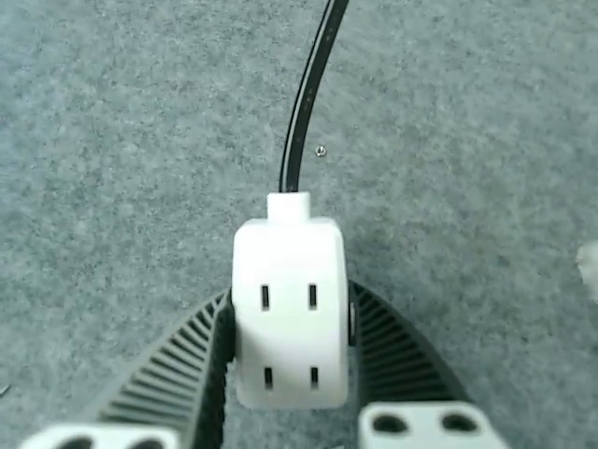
check: width of the white outlet socket block at (287, 272) < 40mm?
Yes
What's your best estimate of how long the white outlet socket block at (287, 272) is? Roughly is fine. Tell me briefly.
Judging from the image, the white outlet socket block at (287, 272) is about 57mm long.
